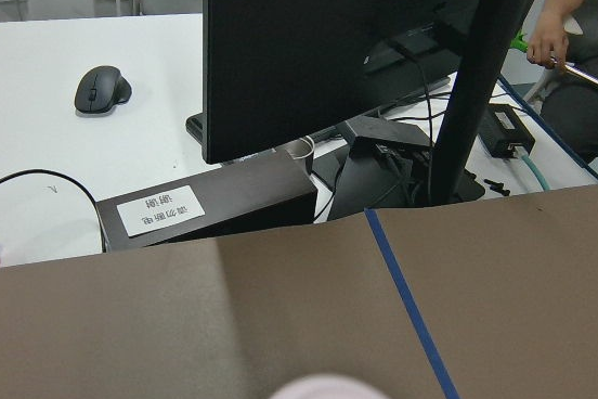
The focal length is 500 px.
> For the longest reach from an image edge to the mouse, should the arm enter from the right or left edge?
right
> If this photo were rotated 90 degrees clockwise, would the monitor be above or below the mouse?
below
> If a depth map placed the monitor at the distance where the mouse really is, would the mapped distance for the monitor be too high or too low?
too high
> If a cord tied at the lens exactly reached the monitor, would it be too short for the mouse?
yes
